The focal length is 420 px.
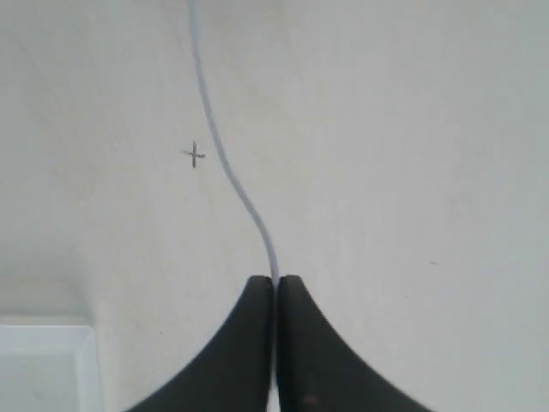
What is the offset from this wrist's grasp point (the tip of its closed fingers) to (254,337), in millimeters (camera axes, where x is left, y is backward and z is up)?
(3, 37, 3)

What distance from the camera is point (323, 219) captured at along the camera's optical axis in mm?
185

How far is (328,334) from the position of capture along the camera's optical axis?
8.6 cm

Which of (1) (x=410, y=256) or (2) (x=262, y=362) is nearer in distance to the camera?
(2) (x=262, y=362)

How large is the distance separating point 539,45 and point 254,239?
5.45 inches

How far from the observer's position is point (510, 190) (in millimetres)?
184

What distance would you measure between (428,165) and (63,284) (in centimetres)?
16.7

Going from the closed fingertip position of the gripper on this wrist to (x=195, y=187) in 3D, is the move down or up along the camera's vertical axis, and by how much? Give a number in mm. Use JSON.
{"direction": "up", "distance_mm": 33}

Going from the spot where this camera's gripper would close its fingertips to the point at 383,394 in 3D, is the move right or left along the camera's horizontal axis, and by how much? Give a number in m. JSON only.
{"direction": "right", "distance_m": 0.017}

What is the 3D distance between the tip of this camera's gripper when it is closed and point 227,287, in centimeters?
7.6

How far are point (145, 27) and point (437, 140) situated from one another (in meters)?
0.12

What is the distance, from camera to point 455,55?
167mm

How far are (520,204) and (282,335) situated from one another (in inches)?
5.58

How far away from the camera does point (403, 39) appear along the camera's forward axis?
0.16 meters

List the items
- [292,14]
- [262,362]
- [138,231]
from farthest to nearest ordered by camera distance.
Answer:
[138,231], [292,14], [262,362]

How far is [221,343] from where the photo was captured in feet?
0.27

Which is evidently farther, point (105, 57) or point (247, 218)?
point (247, 218)

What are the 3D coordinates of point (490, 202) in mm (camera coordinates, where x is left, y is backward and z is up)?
(-94, -185, -5)

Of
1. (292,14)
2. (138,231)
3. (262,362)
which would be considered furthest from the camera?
(138,231)

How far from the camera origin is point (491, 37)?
0.540 feet

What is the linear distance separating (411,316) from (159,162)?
0.13 meters

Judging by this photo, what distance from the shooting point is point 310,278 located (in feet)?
0.63

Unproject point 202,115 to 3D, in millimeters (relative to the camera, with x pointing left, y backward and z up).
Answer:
(28, -170, 30)

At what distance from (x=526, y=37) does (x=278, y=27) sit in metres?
0.10

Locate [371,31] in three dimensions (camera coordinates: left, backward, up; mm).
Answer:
(-38, -163, 61)

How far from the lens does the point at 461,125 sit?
0.17m

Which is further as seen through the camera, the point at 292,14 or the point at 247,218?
the point at 247,218
